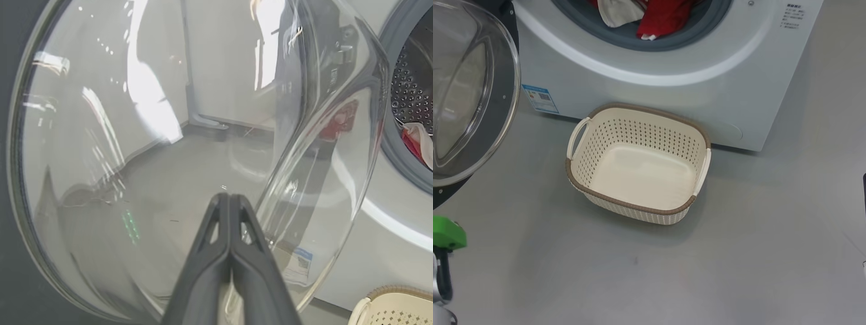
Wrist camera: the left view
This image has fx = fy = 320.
(1) Determine whether the surface at (x=389, y=282) or the surface at (x=421, y=165) is closer to the camera.
Solution: The surface at (x=421, y=165) is closer to the camera.
(2) depth of the surface at (x=417, y=146)
Solution: Approximately 440mm.
(3) How far does the surface at (x=382, y=186) lie from the point of view of this shot?
Solution: 462mm, roughly.
(4) Find the distance between the surface at (x=390, y=205) and the camera.
Solution: 464mm, roughly.
(5) Can you tell how far the surface at (x=411, y=185) is from the camera?
Solution: Approximately 440mm.
(6) Looking at this photo, what's the depth of the surface at (x=381, y=233)?
Solution: 473mm or so.
